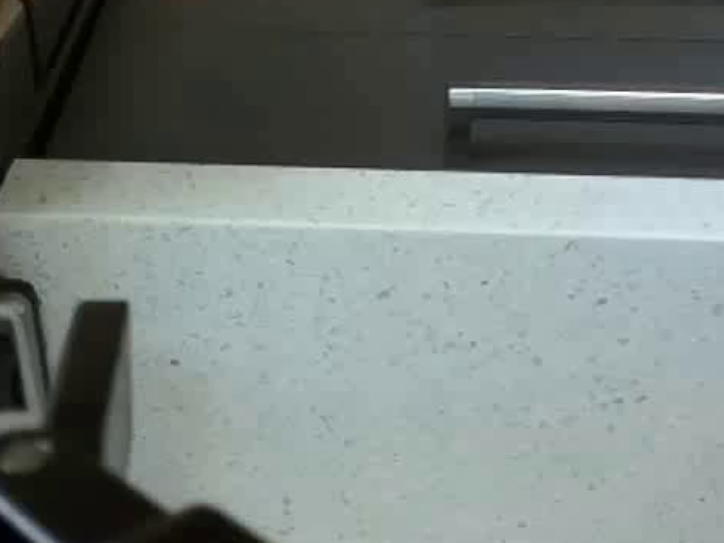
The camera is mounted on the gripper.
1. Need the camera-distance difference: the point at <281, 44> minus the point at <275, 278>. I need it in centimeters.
15.9 cm
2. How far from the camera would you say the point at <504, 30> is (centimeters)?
62.0 cm
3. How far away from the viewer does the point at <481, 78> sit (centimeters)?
57.2 cm
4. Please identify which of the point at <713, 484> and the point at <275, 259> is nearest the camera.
the point at <275, 259>
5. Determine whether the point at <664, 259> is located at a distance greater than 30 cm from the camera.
yes
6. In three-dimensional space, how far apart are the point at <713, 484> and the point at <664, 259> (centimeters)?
12.6 cm
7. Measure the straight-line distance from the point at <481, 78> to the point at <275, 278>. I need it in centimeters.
18.4 cm
